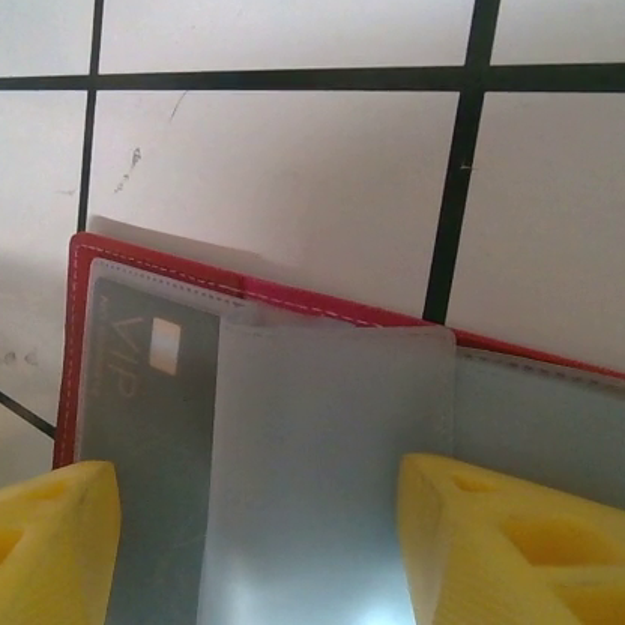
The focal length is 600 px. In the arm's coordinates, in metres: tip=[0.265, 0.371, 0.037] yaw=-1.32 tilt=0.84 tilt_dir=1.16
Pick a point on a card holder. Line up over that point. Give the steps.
Card holder: at (72, 355)
Where the gripper would land: (283, 478)
Offset right in the picture ~ -0.078 m
Offset up in the picture ~ 0.013 m
Picture right, in the arm's axes = (cos(yaw), sin(yaw)) = (cos(-1.32), sin(-1.32)) = (0.248, -0.969)
Picture up, in the arm's axes = (-sin(yaw), cos(yaw)) = (0.969, 0.248)
Move = offset right * picture right + offset up * picture up = -0.078 * (0.248, -0.969) + 0.013 * (0.969, 0.248) = (-0.007, 0.079) m
New position = tip + move = (0.265, 0.371) + (-0.007, 0.079) = (0.258, 0.450) m
Distance to move = sqrt((-0.007)**2 + 0.079**2) = 0.079 m
Lined up before the move (within 0.02 m)? 0.079 >= 0.02, so no
